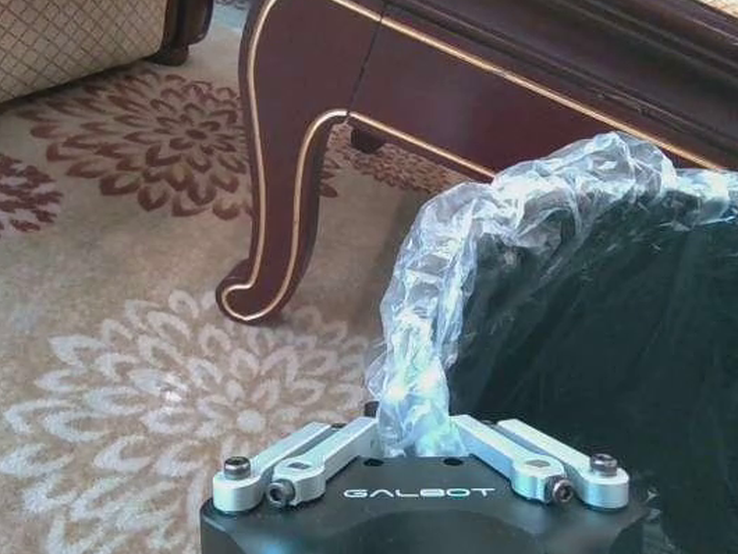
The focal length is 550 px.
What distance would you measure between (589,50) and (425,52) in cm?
14.1

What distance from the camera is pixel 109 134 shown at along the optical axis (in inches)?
38.30

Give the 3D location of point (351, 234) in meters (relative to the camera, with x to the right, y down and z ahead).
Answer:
(-0.031, -0.076, 0.989)

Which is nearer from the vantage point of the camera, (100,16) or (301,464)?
(301,464)

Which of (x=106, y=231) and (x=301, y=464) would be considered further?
(x=106, y=231)

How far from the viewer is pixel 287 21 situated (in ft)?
1.697

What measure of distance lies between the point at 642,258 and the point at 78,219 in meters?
0.749

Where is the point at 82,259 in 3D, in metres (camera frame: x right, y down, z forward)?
(-0.372, -0.023, 0.712)

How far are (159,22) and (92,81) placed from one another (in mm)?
196

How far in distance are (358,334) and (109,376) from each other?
1.077ft

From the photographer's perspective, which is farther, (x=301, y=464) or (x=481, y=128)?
(x=481, y=128)

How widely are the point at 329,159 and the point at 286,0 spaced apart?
0.694 metres

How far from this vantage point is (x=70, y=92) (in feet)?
3.390

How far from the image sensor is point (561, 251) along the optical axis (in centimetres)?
23.6

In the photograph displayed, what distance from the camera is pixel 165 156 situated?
980 mm

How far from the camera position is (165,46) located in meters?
1.237

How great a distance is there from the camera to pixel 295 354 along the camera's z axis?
70.9 centimetres

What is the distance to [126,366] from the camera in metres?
0.605

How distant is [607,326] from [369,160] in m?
1.057

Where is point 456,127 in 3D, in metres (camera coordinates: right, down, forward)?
(0.084, -0.144, 0.528)

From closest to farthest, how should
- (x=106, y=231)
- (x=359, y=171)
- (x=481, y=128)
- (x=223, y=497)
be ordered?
(x=223, y=497) → (x=481, y=128) → (x=106, y=231) → (x=359, y=171)

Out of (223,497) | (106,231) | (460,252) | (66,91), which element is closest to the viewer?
(223,497)

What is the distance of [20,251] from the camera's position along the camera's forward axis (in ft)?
2.249
